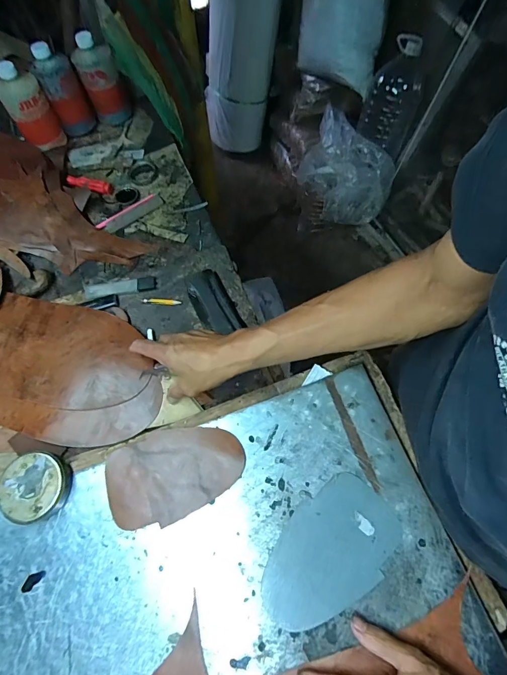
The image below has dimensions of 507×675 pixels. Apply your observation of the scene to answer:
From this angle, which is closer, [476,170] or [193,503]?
[476,170]

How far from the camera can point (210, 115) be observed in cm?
181.0

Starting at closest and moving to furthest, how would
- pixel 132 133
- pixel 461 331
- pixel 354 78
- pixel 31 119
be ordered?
pixel 461 331
pixel 31 119
pixel 132 133
pixel 354 78

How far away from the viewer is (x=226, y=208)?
1.664 metres

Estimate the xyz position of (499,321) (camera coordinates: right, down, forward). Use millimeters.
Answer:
(147, -9, 222)

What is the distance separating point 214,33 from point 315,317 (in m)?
1.681

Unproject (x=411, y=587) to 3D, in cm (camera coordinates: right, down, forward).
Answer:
(16.3, 25.8, 38.3)

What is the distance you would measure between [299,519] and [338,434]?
0.347ft

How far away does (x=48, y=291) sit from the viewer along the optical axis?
63.2cm

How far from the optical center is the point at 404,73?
1.283 m

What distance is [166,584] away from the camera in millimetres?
405

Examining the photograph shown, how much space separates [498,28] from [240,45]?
3.097 feet

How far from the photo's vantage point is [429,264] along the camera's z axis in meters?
0.335

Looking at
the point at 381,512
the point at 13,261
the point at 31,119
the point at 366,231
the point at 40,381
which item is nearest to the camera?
the point at 381,512

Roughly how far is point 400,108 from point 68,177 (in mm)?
1207

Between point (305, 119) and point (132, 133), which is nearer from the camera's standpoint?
point (132, 133)

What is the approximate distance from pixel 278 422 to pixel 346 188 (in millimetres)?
1245

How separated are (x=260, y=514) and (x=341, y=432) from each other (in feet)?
0.436

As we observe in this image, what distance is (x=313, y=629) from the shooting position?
1.240 ft

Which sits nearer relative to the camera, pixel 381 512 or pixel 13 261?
pixel 381 512

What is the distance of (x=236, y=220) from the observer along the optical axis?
1692mm

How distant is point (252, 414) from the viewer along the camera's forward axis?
1.520ft

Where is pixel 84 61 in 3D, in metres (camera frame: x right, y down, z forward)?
(-0.309, -0.505, 0.679)
